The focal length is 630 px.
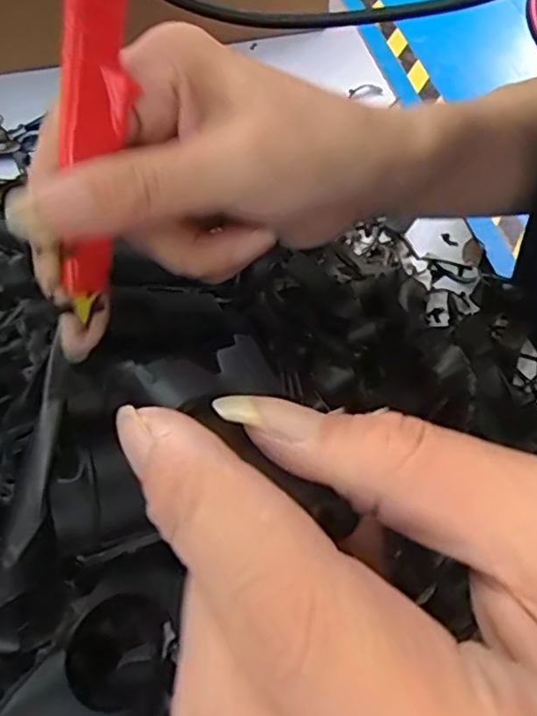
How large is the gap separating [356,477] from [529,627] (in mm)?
32

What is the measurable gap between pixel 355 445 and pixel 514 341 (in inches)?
7.74

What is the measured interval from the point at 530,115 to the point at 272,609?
23.9cm

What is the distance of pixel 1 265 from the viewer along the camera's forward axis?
0.264 meters

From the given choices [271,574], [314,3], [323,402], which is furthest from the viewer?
[314,3]

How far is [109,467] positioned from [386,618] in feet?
0.377

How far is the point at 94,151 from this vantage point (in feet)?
0.536

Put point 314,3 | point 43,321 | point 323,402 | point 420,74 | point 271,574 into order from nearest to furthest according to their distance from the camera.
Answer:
1. point 271,574
2. point 323,402
3. point 43,321
4. point 314,3
5. point 420,74

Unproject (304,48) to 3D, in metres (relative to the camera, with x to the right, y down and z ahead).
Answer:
(0.024, -0.213, 0.408)

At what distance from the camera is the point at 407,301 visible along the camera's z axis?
293 mm

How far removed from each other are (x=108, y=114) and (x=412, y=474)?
121 mm

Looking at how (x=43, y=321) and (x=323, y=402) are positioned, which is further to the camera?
(x=43, y=321)

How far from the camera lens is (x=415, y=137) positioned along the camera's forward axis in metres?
0.192

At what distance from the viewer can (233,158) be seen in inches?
6.35

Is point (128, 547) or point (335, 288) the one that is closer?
point (128, 547)

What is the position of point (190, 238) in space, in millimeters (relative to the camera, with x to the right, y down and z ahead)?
(-22, -35, 183)

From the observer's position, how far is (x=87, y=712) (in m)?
0.161

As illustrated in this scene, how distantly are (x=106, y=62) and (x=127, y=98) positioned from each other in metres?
0.010

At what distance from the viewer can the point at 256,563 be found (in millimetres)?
84

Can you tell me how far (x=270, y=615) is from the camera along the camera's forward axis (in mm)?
81

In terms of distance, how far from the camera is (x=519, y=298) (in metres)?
0.286

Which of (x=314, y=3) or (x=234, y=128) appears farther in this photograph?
(x=314, y=3)

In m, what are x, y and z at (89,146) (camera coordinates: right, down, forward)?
(-0.046, -0.055, 0.162)
